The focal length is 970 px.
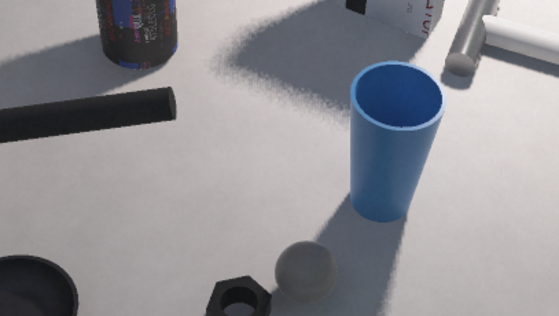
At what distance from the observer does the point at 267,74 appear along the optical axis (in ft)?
2.69

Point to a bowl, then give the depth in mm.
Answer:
[8,312], 662 mm

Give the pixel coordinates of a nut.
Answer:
(235, 294)

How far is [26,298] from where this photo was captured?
669 mm

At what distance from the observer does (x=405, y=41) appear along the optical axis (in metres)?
0.85

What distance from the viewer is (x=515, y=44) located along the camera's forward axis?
0.83 metres

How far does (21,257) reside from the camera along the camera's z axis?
2.205 feet

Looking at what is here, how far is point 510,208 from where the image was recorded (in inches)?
28.98

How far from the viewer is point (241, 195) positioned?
28.98 inches

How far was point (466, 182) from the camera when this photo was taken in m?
0.75
